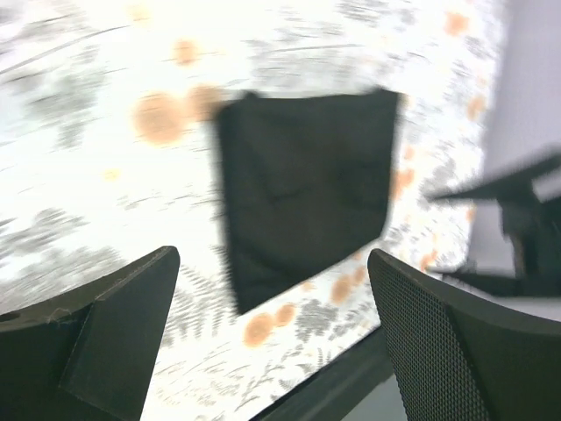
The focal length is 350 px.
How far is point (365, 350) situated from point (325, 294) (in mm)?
184

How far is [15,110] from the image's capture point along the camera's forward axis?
194 mm

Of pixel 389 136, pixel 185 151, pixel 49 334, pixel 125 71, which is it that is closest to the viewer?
pixel 49 334

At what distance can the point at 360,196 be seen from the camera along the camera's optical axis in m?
0.42

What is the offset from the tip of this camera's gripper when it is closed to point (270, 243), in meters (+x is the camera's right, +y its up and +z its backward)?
(-0.002, -0.010, -0.177)

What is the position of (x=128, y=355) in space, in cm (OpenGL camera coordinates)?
(-4.3, -4.2, -10.2)

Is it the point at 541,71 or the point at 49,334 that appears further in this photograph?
the point at 541,71

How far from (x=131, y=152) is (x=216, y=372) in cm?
23.1

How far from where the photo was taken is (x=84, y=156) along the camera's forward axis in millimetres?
223

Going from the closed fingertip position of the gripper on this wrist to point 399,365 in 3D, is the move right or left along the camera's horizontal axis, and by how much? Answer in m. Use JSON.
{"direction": "right", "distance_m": 0.042}

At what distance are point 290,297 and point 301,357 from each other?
98 mm

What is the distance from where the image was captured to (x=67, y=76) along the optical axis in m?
0.21

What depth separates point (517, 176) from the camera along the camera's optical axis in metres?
0.32

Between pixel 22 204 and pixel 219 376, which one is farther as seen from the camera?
pixel 219 376

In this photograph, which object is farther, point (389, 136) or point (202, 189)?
point (389, 136)

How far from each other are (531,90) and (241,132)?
0.71 metres

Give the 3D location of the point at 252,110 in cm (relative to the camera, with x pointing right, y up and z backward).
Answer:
(-1.7, 8.3, -27.7)

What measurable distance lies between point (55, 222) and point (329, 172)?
258 mm

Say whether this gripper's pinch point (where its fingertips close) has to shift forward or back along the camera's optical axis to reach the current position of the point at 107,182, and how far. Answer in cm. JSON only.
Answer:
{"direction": "forward", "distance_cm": 8.7}

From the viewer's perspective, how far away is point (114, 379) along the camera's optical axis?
0.09m

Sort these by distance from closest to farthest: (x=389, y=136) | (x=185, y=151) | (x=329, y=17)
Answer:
(x=185, y=151), (x=329, y=17), (x=389, y=136)

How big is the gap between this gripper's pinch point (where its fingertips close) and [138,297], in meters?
0.06

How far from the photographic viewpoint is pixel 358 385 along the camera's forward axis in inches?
22.36

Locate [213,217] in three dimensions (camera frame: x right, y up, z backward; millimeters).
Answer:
(-53, -4, -302)

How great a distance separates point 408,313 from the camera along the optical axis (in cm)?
10.4

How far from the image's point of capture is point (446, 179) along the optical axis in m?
0.63

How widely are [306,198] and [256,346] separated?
17.0cm
